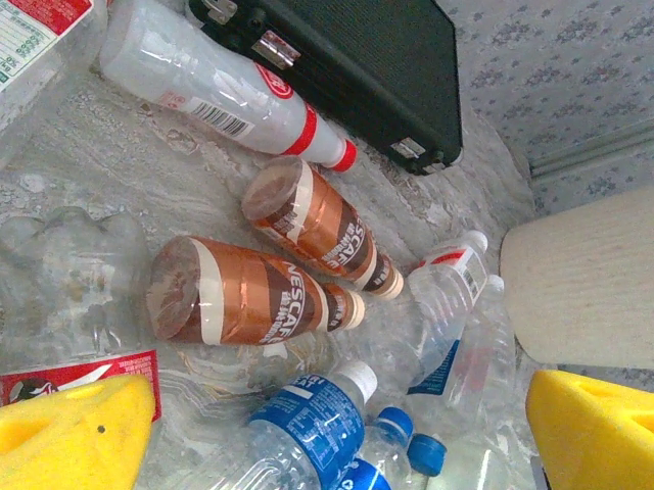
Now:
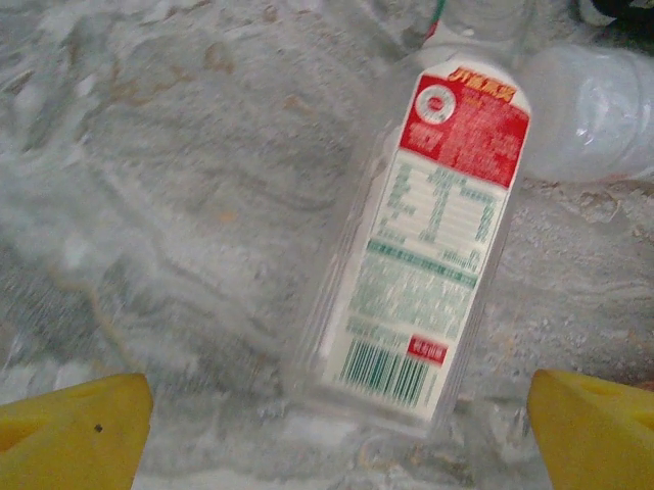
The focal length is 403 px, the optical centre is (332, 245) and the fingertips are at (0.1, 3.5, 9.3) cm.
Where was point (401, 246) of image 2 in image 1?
out of view
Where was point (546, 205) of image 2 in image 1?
[139, 126]
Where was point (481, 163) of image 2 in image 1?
[38, 9]
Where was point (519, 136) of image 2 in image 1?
[79, 10]
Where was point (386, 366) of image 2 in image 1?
out of view
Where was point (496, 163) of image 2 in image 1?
[51, 15]
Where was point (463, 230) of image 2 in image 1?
[6, 41]
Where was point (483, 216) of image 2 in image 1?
[28, 40]
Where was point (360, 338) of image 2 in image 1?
out of view
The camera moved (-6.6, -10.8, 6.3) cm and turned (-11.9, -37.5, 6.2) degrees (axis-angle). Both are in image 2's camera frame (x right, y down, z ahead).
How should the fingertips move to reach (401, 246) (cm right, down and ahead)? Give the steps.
Match in image 1: out of view, so can't triangulate
Depth by eye: about 12.9 cm
Right of the camera = (x - centre x) * depth / focal length = (401 - 332) * 12.9 / 403 = 2.2 cm
Down from the camera = (y - centre y) * depth / focal length = (246 - 245) * 12.9 / 403 = 0.0 cm
Offset = (right, down, depth) - fingertips = (2.2, 0.0, 12.9) - (0.1, 3.5, 9.3) = (2.1, -3.5, 3.6) cm
Is that point where the fingertips would close? no
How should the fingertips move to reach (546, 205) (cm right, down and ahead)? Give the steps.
Match in image 1: (139, 126)
Lens distortion: small
Corrected for the turn = (139, 126) rotated by (11.9, 37.5, -6.2) degrees = (397, 49)
Shift in y = 49 - 205 = -156 px
Pixels from centre = 49 - 245 = -196 px
Depth = (focal length * move down - pixels from centre * move ahead) / shift = (403 * (-10.8) - (-196) * 6.3) / (-156) = (-4352.4 - (-1234.8)) / (-156) = -3117.6 / (-156) = 20.0 cm
Right of the camera: about 10.8 cm
Down from the camera: about -2.0 cm
Offset = (right, down, depth) - fingertips = (10.8, -2.0, 20.0) - (0.1, 3.5, 9.3) = (10.7, -5.5, 10.7) cm
Is that point where the fingertips would close? no
